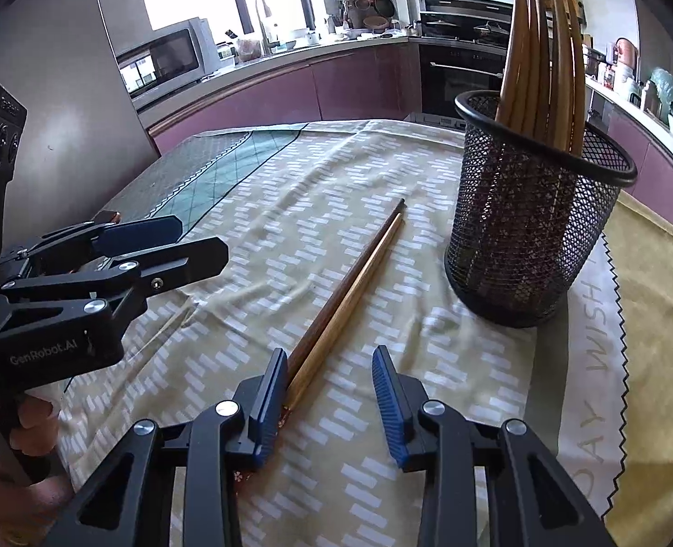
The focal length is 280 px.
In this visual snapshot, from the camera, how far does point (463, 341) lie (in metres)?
0.128

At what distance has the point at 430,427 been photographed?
0.071 metres

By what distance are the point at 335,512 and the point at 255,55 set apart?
5.579 feet

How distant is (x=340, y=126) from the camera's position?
31.5cm

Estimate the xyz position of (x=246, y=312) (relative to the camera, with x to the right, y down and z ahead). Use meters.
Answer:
(-0.052, 0.023, 0.159)

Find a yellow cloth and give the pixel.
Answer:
(648, 290)

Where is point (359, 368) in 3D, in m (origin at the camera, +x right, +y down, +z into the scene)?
(0.011, 0.044, 0.128)

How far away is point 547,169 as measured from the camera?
0.069m

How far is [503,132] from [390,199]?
0.460ft

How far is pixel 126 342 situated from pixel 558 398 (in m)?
0.263

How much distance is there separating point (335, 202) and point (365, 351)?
0.413 ft

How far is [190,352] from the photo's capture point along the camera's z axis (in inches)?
5.69

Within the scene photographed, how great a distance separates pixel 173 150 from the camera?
400 mm

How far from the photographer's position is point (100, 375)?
0.451ft

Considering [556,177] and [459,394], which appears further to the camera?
[459,394]

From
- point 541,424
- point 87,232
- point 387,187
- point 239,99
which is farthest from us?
point 239,99

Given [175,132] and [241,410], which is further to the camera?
[175,132]

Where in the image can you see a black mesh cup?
(529, 225)

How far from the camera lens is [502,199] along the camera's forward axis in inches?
3.65
